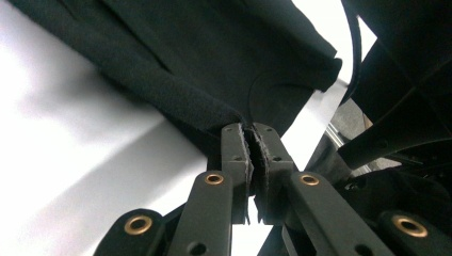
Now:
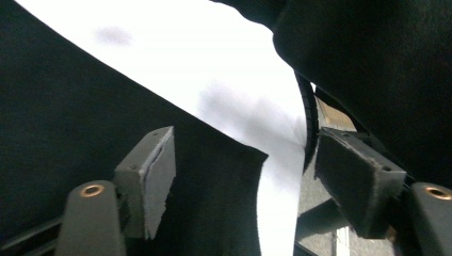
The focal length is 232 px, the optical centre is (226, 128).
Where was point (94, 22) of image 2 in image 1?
out of view
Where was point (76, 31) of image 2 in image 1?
out of view
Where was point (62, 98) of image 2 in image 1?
out of view
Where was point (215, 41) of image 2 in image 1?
out of view
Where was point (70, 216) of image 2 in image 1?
on the gripper
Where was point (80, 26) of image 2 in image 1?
out of view
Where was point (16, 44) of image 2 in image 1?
out of view
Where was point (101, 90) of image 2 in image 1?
out of view
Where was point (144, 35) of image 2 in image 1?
out of view
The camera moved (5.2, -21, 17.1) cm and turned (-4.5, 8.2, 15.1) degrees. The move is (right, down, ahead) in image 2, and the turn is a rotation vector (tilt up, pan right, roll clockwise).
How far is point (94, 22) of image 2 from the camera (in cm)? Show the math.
In image 1: out of view, so can't triangulate
Depth: about 17.7 cm
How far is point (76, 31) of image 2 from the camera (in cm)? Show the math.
In image 1: out of view, so can't triangulate
Depth: about 16.6 cm
